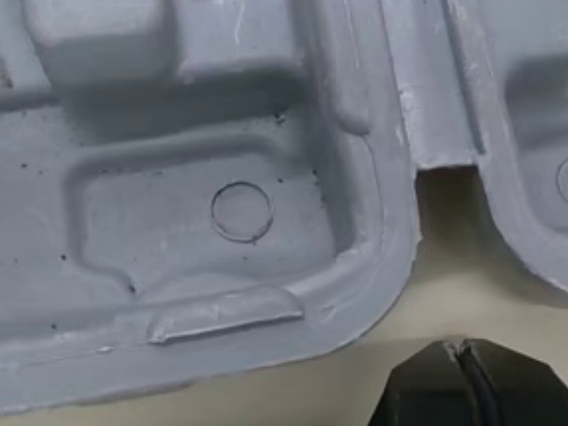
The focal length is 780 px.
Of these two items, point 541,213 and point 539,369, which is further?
point 541,213

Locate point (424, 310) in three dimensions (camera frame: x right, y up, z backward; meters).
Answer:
(0.018, -0.013, -0.101)

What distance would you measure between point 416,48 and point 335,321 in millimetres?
35

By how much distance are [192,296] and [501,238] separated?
0.116 feet

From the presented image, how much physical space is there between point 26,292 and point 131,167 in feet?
0.063

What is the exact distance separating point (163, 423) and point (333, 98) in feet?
0.148

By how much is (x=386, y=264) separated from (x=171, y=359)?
0.024 metres

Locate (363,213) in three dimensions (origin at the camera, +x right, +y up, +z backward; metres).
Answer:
(0.009, 0.000, -0.086)

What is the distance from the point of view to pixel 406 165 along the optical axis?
3.43 inches

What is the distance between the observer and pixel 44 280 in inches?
3.79

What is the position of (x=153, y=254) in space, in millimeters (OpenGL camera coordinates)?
(-16, -5, -97)

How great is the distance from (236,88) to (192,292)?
0.082ft

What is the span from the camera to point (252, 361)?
0.078 metres

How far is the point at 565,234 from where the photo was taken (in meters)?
0.088

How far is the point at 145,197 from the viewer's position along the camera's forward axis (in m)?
0.099

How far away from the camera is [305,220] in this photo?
100 mm

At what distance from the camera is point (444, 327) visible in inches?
3.94

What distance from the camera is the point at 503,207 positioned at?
8.6cm

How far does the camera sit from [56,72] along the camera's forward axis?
3.68 inches

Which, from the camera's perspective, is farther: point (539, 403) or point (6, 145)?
point (6, 145)
